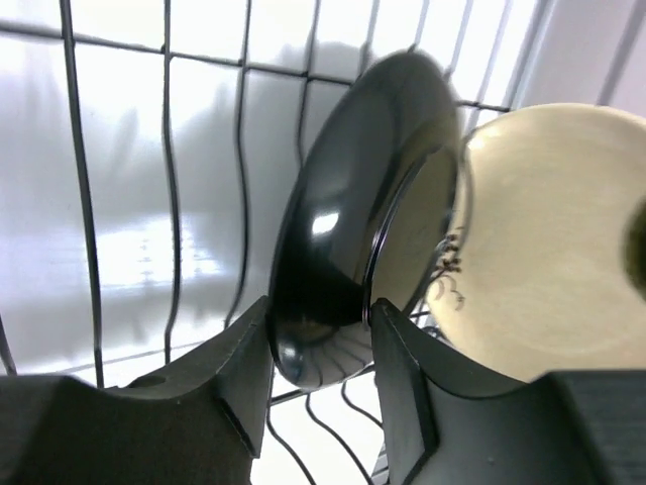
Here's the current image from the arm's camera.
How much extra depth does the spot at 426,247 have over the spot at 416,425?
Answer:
4 inches
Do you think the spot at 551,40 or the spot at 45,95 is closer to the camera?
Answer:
the spot at 45,95
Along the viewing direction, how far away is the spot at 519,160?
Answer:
8 inches
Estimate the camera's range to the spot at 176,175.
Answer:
6 inches
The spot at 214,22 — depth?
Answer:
6 inches
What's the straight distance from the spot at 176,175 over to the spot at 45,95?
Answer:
2 inches
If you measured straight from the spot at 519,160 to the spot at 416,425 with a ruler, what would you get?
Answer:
7 inches
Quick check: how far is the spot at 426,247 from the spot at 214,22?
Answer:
5 inches
